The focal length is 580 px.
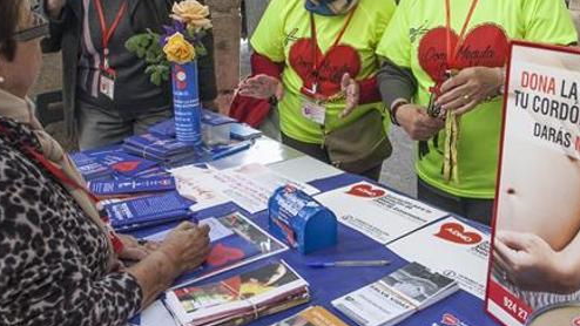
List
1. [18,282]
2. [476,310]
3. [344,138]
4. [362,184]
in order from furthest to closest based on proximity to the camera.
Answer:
[344,138] → [362,184] → [476,310] → [18,282]

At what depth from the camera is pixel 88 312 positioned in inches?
41.4

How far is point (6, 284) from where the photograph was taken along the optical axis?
945mm

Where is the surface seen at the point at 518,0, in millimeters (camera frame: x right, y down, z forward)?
(702, -499, 1760)

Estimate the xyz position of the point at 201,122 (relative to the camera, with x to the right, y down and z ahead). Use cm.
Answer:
(-35, -16, 233)

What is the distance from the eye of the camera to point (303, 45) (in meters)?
2.30

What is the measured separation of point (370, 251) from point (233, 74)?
2.89 m

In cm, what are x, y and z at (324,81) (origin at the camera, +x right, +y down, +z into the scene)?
(14, -32, 228)

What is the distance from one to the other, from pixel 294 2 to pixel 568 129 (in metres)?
1.63

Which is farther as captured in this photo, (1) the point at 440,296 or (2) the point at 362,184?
(2) the point at 362,184

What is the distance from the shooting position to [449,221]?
5.30 ft

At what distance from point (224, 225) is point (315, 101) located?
0.88m

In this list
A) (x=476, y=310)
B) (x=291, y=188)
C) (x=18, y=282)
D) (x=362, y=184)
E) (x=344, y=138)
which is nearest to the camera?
(x=18, y=282)

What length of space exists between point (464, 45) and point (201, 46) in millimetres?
941

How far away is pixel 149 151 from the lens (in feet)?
6.92

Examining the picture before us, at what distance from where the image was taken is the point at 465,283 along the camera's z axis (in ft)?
4.28

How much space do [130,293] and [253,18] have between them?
706cm

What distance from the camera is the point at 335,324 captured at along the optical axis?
115 centimetres

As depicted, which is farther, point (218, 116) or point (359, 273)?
point (218, 116)

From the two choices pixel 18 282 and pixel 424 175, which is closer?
pixel 18 282

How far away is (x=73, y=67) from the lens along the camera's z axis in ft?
8.30

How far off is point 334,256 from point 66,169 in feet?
2.11

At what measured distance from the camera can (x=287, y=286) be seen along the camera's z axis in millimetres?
1232
